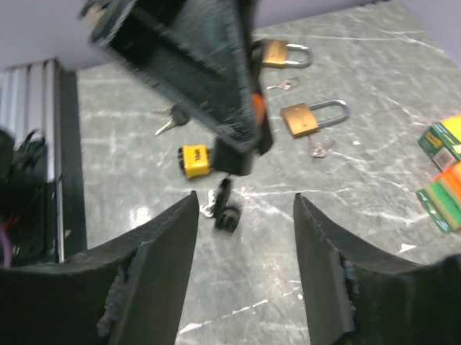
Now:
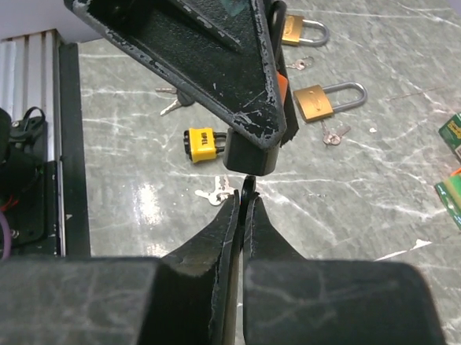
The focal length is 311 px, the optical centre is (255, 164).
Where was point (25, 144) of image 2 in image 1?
[26, 164]
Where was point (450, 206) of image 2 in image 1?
[432, 211]
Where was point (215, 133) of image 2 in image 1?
[207, 149]
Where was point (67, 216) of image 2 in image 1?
[66, 232]
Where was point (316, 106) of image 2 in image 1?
[302, 122]
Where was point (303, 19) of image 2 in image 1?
[288, 44]
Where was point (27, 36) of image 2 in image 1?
[29, 66]
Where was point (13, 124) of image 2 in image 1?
[15, 147]
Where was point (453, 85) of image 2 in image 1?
[429, 99]
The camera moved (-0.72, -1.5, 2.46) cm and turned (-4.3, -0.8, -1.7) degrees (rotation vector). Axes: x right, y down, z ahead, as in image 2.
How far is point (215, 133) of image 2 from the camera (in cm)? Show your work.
Same point in image 1: (207, 149)
Lens distortion: small
With the camera's turn undone = (207, 149) rotated by (4.3, 0.8, 1.7) degrees = (212, 124)
Shift in y = 124 - 133 = -9 px, too small to triangulate
Estimated depth ≈ 45.6 cm
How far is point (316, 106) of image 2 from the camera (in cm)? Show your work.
Same point in image 1: (302, 122)
Lens distortion: small
With the camera's turn undone = (302, 122) rotated by (4.3, 0.8, 1.7) degrees = (309, 99)
Shift in x = 309 - 316 = -7 px, too small to triangulate
Estimated depth ≈ 47.8 cm
